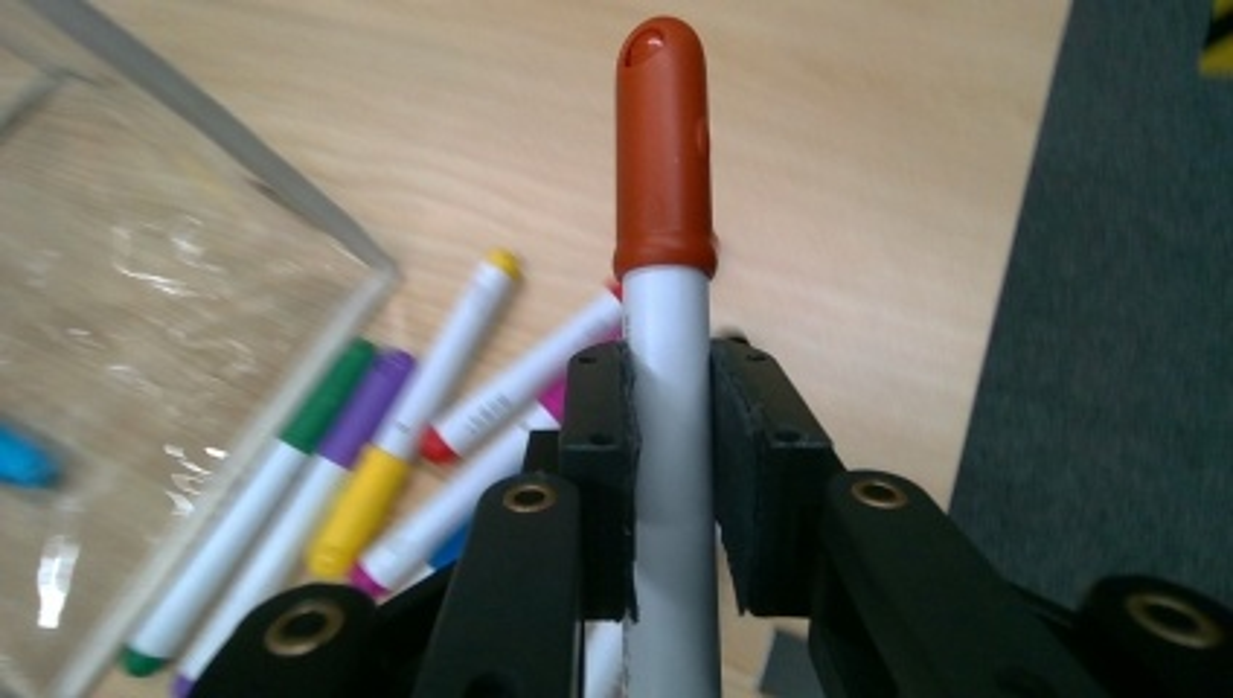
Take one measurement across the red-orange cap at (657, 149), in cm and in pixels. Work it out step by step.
Actual size ≈ 1.7 cm
Edge pixels: (617, 149), (708, 149)
Size in the image = 708 - 617 = 91 px
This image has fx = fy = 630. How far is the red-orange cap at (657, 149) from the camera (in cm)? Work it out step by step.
Distance = focal length × actual size / size in the image = 630 × 1.7 / 91 = 11.8 cm
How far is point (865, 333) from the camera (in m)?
0.238
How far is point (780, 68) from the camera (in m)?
0.286
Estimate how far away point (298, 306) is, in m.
0.268
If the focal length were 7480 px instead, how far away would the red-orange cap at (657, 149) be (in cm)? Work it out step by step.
Distance = focal length × actual size / size in the image = 7480 × 1.7 / 91 = 139.7 cm
